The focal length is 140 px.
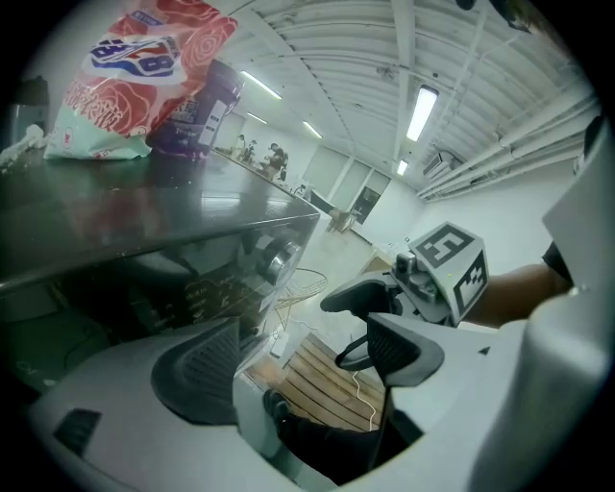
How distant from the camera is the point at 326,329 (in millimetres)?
1362

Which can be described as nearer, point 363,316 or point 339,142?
point 363,316

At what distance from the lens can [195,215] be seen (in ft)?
0.264

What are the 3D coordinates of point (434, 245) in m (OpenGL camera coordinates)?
(0.150, 0.002, -0.131)

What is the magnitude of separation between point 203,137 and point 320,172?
17.131ft

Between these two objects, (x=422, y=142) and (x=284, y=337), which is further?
(x=422, y=142)

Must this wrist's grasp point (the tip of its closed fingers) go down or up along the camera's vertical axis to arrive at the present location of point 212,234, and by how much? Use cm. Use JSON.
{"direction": "up", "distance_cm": 6.1}

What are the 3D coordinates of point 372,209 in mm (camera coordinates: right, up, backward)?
(2290, 1237, -4420)

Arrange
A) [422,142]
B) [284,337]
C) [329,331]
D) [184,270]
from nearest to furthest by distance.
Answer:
[184,270] < [284,337] < [329,331] < [422,142]

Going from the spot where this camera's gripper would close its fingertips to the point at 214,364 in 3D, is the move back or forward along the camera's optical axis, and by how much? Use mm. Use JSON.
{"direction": "back", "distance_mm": 58}

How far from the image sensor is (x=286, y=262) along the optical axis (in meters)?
0.169

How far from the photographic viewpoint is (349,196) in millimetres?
4648

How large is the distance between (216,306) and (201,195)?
0.323 ft

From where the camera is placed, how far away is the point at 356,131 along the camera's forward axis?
2.919 metres

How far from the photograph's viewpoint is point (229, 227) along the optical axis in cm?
9.1

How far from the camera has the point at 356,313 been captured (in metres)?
0.196

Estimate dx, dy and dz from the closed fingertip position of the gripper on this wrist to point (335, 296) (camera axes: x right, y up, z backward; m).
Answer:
(0.037, -0.014, -0.079)

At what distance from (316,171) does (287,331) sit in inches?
196.73

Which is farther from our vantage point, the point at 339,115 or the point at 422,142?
the point at 339,115

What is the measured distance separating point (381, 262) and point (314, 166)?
13.523 feet

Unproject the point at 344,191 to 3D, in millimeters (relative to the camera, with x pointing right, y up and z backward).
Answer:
(1430, 1914, -4678)

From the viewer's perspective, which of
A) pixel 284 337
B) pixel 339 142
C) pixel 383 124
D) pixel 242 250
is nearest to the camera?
pixel 242 250

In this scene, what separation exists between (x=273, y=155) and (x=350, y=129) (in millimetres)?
2114

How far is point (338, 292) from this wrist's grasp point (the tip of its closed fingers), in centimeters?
9.2

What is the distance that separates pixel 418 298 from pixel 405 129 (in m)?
2.974

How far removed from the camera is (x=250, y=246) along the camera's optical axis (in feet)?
0.393

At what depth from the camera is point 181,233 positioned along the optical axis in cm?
6.4
